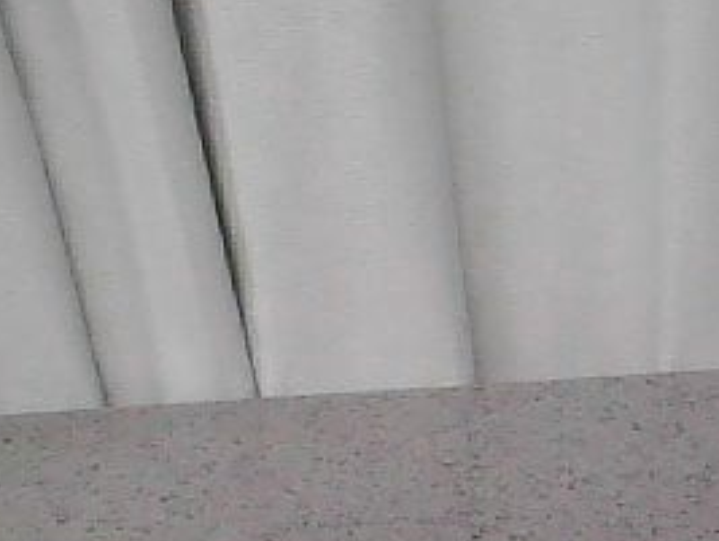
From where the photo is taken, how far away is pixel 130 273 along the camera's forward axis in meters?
0.62

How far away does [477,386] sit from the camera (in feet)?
2.08

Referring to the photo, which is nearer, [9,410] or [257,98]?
[257,98]

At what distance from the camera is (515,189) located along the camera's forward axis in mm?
629

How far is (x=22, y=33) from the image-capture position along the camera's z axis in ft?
1.94

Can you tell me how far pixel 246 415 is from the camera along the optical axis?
0.63 metres

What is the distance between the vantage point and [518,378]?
0.67m

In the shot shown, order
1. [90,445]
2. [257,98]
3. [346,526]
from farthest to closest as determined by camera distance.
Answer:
[90,445]
[257,98]
[346,526]

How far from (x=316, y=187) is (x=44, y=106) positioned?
122 mm

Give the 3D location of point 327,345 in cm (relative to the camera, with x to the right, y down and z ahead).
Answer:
(-1.5, 3.6, 63.1)

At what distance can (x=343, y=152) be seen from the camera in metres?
0.59

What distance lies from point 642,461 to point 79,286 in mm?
271

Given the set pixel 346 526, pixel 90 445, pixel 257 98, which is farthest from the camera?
pixel 90 445

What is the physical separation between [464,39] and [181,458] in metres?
0.23

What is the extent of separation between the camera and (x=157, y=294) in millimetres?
623

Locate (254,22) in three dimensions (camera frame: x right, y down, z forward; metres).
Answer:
(-0.043, -0.103, 0.564)

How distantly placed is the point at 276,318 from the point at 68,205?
0.343 ft

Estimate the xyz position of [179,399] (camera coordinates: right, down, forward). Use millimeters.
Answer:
(-85, 62, 647)

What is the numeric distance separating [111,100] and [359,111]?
0.341 ft

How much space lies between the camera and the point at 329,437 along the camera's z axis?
60.2cm

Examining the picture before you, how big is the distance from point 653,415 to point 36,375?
0.943 feet

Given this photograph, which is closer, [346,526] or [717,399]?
[346,526]
